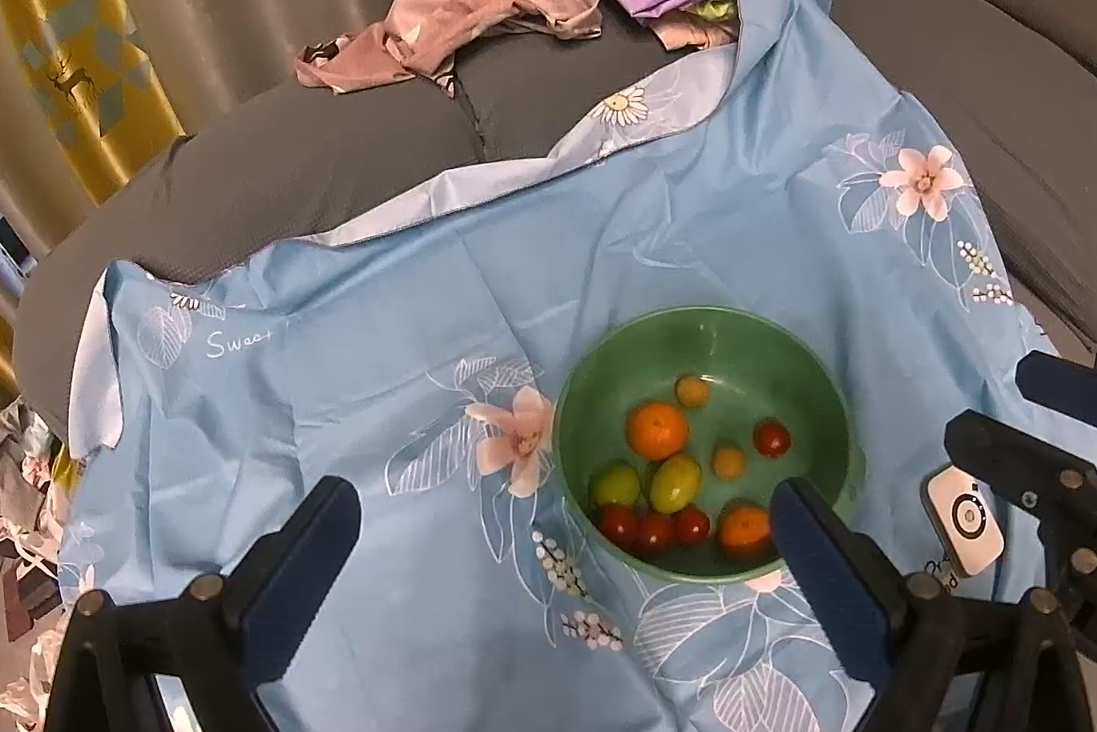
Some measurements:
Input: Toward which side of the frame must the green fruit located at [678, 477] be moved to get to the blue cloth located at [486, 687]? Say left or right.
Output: left
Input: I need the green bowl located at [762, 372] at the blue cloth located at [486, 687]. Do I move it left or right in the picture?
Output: left
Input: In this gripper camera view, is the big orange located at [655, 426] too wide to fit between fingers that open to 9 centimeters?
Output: Nope.
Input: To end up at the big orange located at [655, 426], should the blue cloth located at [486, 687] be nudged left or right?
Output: right
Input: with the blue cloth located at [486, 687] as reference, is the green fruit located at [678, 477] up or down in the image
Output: up
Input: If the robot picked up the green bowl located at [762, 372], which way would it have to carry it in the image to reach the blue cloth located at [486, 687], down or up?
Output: down
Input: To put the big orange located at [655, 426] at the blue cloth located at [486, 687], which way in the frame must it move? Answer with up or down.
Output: down
